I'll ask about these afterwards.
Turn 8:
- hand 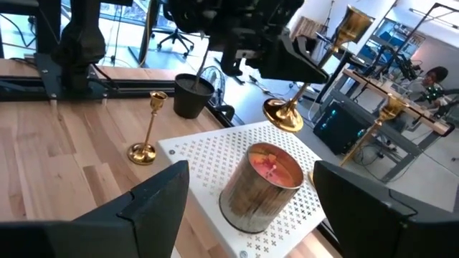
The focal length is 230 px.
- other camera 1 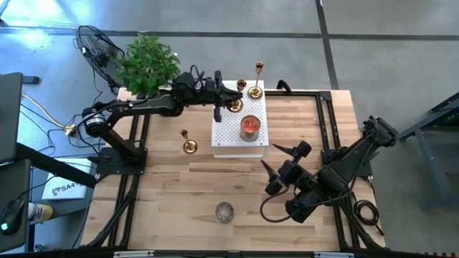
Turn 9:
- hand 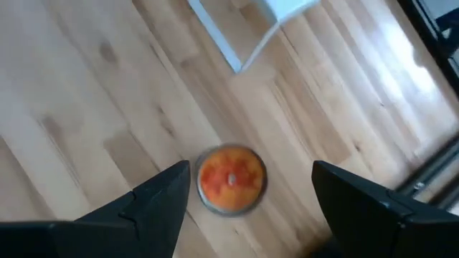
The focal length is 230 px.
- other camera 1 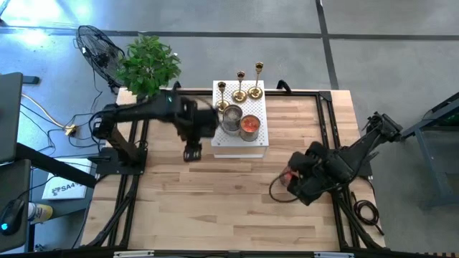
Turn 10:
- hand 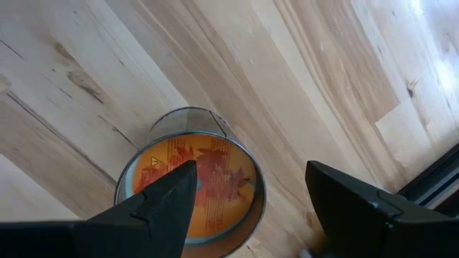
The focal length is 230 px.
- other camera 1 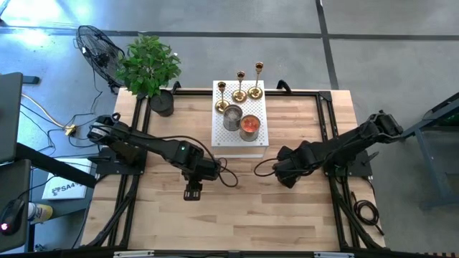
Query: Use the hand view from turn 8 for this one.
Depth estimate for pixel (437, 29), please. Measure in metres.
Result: ~3.59m
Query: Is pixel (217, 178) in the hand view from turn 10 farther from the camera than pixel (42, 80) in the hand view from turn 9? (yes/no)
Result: no
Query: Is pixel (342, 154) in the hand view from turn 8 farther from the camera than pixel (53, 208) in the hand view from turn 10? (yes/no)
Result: yes
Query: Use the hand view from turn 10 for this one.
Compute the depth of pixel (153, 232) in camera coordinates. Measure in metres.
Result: ~0.06m
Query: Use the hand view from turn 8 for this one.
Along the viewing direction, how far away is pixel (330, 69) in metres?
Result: ~3.60m
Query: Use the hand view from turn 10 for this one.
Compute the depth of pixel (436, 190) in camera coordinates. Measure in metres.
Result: ~0.24m
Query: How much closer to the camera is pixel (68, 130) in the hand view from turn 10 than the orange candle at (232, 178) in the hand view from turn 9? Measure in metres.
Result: 0.08m
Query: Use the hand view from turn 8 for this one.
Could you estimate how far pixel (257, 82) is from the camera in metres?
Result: ~3.73m
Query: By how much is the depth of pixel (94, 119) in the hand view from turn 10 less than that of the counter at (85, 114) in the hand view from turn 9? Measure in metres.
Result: 0.12m
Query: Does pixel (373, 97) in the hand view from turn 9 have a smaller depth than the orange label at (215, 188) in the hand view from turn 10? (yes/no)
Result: no
